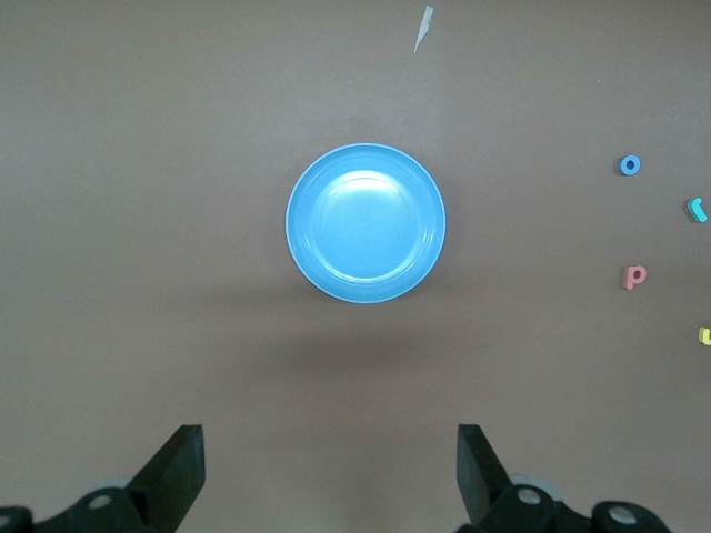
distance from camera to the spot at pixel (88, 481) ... 61.6 cm
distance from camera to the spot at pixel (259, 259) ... 56.4 cm
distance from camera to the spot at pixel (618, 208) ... 56.2 cm
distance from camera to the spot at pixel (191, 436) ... 14.1 cm
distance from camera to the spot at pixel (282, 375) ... 59.3 cm
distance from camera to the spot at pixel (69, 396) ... 59.3 cm
